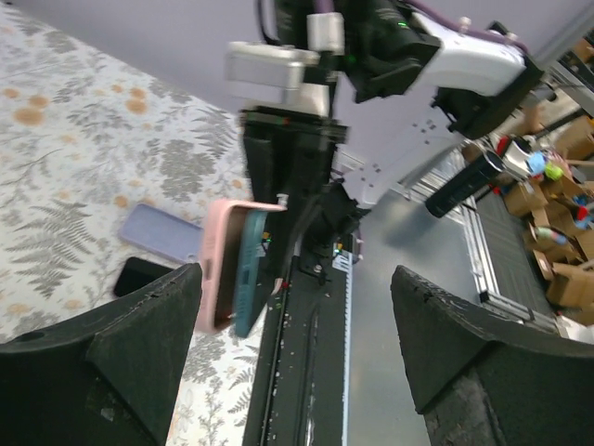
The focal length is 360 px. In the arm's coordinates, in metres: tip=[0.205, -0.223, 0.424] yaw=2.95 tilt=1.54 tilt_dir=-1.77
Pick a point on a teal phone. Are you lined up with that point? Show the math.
Teal phone: pixel (246, 310)
Spot straight below the gripper: (250, 321)
Gap right in the image ≈ -0.004 m
Gap up in the image ≈ 0.003 m
Image right, in the arm's axes = (cos(yaw), sin(yaw)) = (cos(2.95), sin(2.95)) = (-0.982, 0.190)
Image up, in the arm's axes = (-sin(yaw), cos(yaw)) = (-0.190, -0.982)
Move = gap right * image right + gap up * image up = -0.004 * (-0.982, 0.190) + 0.003 * (-0.190, -0.982) = (0.003, -0.004) m
Goal = tip + move = (0.205, -0.223) + (0.003, -0.004) = (0.208, -0.227) m
Distance to move = sqrt(0.003^2 + (-0.004)^2) = 0.005 m
Lined up (within 0.02 m)? 0.005 < 0.02, so yes
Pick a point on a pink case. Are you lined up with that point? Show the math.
Pink case: pixel (219, 209)
Spot straight below the gripper: (250, 321)
Gap right in the image ≈ -0.029 m
Gap up in the image ≈ 0.046 m
Image right, in the arm's axes = (cos(yaw), sin(yaw)) = (cos(2.95), sin(2.95)) = (-0.982, 0.190)
Image up, in the arm's axes = (-sin(yaw), cos(yaw)) = (-0.190, -0.982)
Move = gap right * image right + gap up * image up = -0.029 * (-0.982, 0.190) + 0.046 * (-0.190, -0.982) = (0.020, -0.051) m
Goal = tip + move = (0.205, -0.223) + (0.020, -0.051) = (0.225, -0.274) m
Distance to move = sqrt(0.020^2 + (-0.051)^2) = 0.055 m
Lined up (within 0.02 m)? 0.055 >= 0.02, so no
